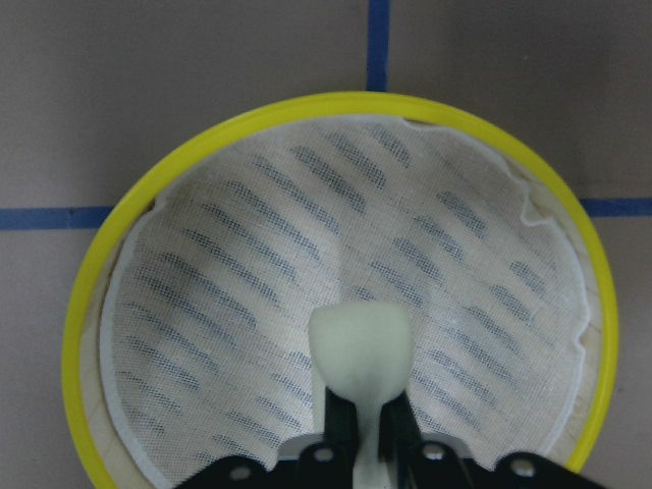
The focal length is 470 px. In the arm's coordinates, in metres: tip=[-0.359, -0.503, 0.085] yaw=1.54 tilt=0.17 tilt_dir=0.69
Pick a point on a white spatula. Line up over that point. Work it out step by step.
White spatula: pixel (361, 342)
Going straight down, the gripper lands at: (365, 415)
Error right in the picture ≈ -0.004 m
Error up in the picture ≈ 0.030 m
Picture right, in the arm's axes = (cos(yaw), sin(yaw)) = (cos(1.54), sin(1.54)) = (0.031, 1.000)
Picture up, in the arm's axes = (-sin(yaw), cos(yaw)) = (-1.000, 0.031)
Move = error right × picture right + error up × picture up = -0.004 × (0.031, 1.000) + 0.030 × (-1.000, 0.031) = (-0.030, -0.003) m
New position = tip + move = (-0.359, -0.503) + (-0.030, -0.003) = (-0.389, -0.506) m
Distance to move = √((-0.030)² + (-0.003)²) = 0.030 m
Lined up before the move (within 0.02 m)? 0.030 ≥ 0.02, so no
